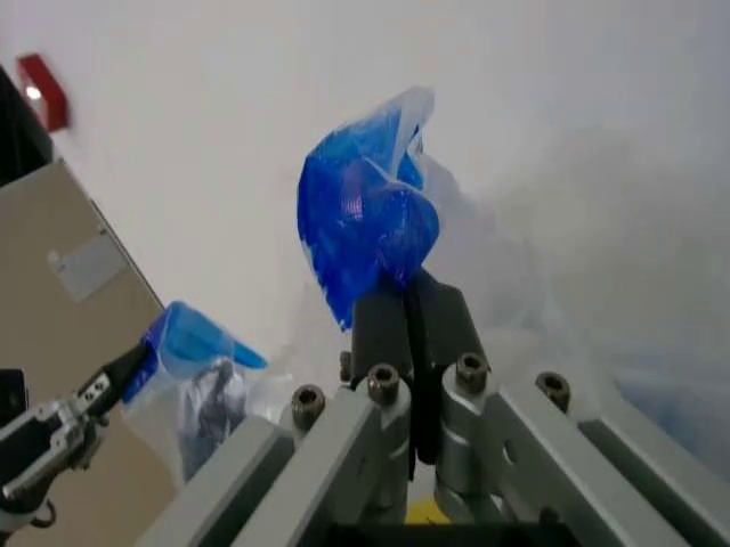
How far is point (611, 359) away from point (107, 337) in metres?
2.051

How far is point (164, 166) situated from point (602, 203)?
683 mm

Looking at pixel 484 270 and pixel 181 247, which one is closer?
pixel 484 270

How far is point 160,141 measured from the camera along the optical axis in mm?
653

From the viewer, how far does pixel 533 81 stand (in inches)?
12.58

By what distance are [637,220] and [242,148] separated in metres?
0.486

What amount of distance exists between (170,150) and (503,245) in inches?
22.38

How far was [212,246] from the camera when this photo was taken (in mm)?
698

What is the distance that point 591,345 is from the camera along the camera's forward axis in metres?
0.377

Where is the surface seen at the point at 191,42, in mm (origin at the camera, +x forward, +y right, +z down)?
(517, -241, -246)

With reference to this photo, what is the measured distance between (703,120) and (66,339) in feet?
7.151

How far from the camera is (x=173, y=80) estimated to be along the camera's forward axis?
1.878 feet

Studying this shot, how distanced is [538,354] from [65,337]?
203.8 centimetres

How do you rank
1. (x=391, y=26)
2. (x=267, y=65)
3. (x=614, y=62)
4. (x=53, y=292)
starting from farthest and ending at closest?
(x=53, y=292), (x=267, y=65), (x=391, y=26), (x=614, y=62)

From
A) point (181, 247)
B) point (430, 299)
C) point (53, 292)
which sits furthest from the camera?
point (53, 292)

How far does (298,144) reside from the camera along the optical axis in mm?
484

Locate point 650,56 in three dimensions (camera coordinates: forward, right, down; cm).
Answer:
(27.2, 21.5, -12.2)

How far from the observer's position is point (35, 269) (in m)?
1.678

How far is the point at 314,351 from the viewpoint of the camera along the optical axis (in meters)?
0.653

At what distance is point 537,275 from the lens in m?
0.382

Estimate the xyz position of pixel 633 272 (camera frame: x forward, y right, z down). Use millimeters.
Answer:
(332, 247, -2)

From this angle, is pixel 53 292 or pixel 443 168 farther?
pixel 53 292
